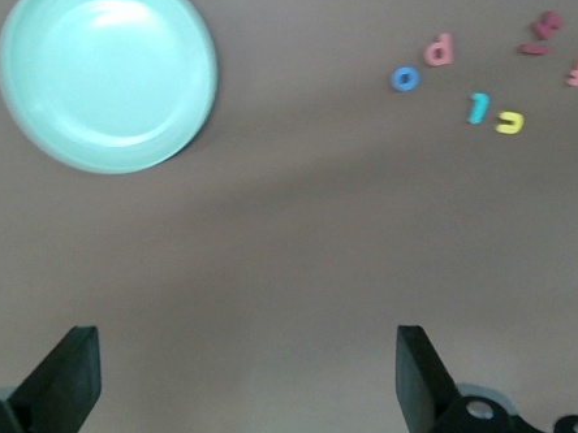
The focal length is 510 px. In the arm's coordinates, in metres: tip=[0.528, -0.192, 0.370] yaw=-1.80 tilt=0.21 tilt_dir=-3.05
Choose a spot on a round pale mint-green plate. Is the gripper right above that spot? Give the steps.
Round pale mint-green plate: at (107, 69)
Where the gripper would land: (246, 106)
Gap right in the picture ≈ -0.136 m
Gap up in the picture ≈ 0.043 m
Picture right, in the arm's axes = (cos(yaw), sin(yaw)) = (cos(-1.80), sin(-1.80)) = (-0.227, -0.974)
Picture up, in the arm's axes = (-sin(yaw), cos(yaw)) = (0.974, -0.227)
Move = gap right × picture right + gap up × picture up = -0.136 × (-0.227, -0.974) + 0.043 × (0.974, -0.227) = (0.073, 0.123) m
New position = tip + move = (0.528, -0.192) + (0.073, 0.123) = (0.601, -0.069) m
Length of the move = √(0.073² + 0.123²) = 0.143 m
Lined up (within 0.02 m)? 0.143 ≥ 0.02, so no
